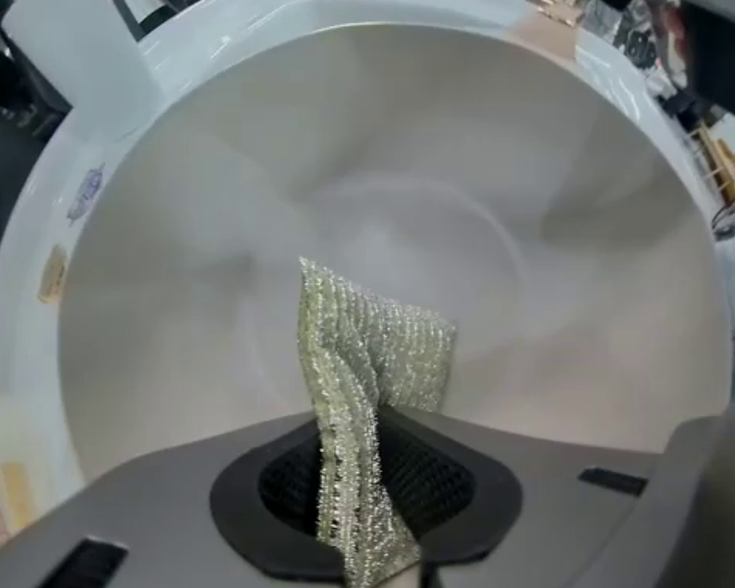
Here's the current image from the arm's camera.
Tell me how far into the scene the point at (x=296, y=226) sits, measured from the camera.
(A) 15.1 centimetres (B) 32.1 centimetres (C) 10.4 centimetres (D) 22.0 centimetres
(A) 15.1 centimetres
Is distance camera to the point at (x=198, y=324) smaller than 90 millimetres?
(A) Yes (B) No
(B) No
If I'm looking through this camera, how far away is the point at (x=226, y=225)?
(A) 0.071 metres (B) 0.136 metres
(B) 0.136 metres
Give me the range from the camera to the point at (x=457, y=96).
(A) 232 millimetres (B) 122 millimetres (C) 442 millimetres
(B) 122 millimetres
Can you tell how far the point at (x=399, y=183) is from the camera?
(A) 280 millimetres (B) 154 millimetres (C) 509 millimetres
(B) 154 millimetres
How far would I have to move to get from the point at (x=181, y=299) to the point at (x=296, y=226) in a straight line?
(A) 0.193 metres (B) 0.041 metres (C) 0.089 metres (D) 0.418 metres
(C) 0.089 metres
